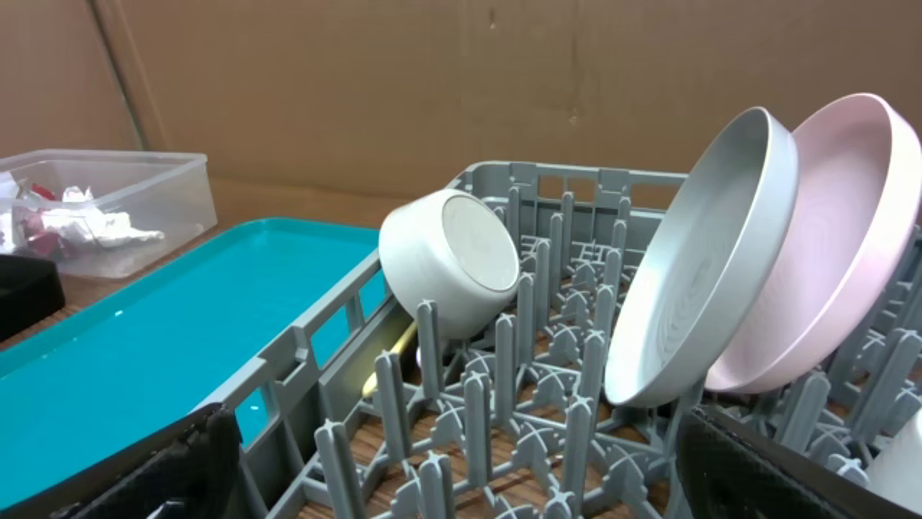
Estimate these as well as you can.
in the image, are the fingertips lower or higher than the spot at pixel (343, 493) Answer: Higher.
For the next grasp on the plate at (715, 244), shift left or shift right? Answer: Right.
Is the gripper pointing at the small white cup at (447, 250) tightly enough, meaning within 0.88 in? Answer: No.
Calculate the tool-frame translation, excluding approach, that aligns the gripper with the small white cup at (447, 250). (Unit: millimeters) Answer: Left: 8 mm, down: 55 mm.
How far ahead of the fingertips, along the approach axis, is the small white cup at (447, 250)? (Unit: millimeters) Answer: 216 mm.
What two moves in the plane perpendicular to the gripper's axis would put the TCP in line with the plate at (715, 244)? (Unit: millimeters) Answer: Right: 156 mm, down: 39 mm.
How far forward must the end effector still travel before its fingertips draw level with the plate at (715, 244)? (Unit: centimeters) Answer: 18.9 cm.
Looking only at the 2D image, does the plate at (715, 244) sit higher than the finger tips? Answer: Yes.
